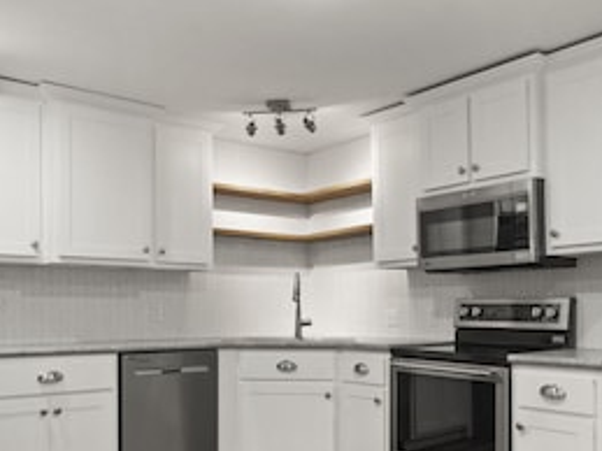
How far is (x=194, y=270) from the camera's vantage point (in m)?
4.57

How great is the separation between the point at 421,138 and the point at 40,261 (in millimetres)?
2152

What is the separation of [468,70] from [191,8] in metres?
1.45

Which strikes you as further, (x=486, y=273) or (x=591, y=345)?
(x=486, y=273)

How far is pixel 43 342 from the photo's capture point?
3.97 meters

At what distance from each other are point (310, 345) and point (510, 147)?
1543 mm

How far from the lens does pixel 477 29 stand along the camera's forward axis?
10.4 feet

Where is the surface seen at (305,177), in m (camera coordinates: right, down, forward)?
(0.04, -0.33, 5.39)

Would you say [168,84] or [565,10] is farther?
[168,84]

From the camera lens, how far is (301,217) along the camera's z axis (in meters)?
5.31

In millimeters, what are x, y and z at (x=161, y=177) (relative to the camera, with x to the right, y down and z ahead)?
(-812, -259, 4302)

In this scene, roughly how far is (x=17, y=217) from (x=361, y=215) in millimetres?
2194

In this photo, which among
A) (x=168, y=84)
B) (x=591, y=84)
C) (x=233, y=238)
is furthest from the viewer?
(x=233, y=238)

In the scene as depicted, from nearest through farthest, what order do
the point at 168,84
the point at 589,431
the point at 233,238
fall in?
the point at 589,431
the point at 168,84
the point at 233,238

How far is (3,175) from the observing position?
12.4 feet

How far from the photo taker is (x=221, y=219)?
4915 millimetres

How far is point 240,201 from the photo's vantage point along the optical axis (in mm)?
5042

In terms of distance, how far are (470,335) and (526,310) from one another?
406mm

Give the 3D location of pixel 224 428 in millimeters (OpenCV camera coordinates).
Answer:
(-441, 1183, 4016)

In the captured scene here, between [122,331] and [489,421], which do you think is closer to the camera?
[489,421]

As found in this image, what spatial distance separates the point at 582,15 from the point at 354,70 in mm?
1117

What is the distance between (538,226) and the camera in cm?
332

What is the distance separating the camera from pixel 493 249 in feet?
11.4
